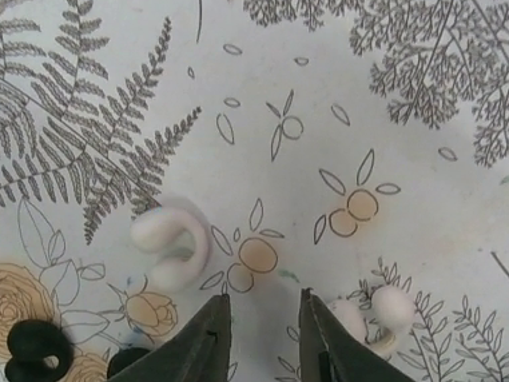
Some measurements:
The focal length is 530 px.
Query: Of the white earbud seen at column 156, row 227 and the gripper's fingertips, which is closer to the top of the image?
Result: The white earbud seen at column 156, row 227.
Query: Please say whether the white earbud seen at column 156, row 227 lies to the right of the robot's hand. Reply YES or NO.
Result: NO.
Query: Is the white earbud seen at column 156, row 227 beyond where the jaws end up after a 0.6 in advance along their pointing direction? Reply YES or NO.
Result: YES.
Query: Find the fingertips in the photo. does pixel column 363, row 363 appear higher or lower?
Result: Lower.
